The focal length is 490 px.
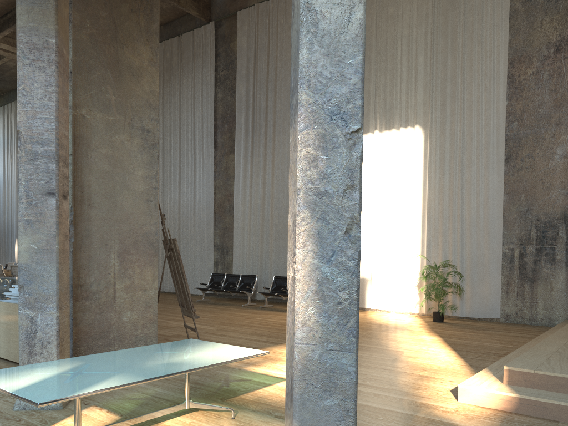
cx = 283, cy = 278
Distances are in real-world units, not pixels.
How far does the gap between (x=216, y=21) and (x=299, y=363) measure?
15.6 metres

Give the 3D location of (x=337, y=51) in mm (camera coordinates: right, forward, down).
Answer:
(258, 2347, -1093)

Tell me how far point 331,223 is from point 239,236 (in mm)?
12566

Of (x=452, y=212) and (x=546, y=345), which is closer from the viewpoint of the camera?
(x=546, y=345)

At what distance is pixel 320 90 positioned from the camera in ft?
7.69

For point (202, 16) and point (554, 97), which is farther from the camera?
point (202, 16)

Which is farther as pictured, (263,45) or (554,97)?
(263,45)

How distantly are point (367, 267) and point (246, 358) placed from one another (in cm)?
883

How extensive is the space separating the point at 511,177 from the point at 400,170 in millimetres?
2449

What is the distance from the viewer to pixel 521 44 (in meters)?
10.1

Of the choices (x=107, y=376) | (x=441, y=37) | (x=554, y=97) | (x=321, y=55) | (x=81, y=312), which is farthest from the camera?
(x=441, y=37)

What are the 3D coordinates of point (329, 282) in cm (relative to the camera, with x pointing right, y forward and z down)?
(22, 239, 2)

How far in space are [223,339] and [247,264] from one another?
22.7ft

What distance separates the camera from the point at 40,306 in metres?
4.09

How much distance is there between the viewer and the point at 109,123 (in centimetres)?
528

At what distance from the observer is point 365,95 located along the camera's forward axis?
39.8 feet

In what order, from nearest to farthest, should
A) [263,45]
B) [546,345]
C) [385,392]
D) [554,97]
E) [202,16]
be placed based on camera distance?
[385,392] → [546,345] → [554,97] → [263,45] → [202,16]

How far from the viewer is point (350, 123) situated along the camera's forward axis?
7.78 feet

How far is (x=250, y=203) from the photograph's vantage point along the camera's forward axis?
1446cm

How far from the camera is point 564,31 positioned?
9.62 meters

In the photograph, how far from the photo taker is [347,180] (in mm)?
2381

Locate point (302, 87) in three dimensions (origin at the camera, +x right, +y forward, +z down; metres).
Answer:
(0.09, 2.34, -0.92)

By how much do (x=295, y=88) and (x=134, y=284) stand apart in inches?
149
